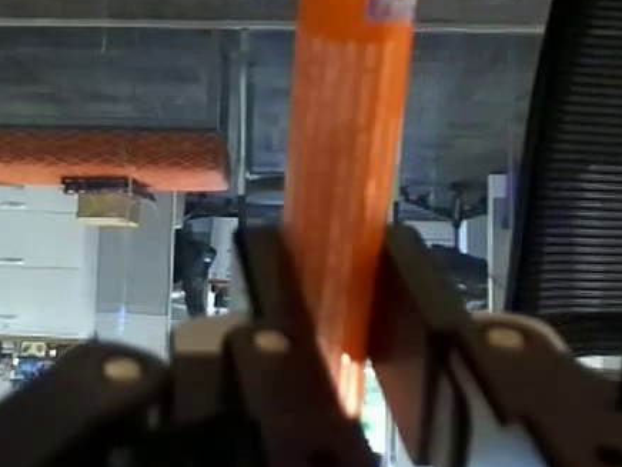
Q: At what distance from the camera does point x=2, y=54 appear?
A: 11.1 feet
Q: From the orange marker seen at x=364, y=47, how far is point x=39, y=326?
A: 16.9 feet
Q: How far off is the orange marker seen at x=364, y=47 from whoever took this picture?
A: 0.5 feet
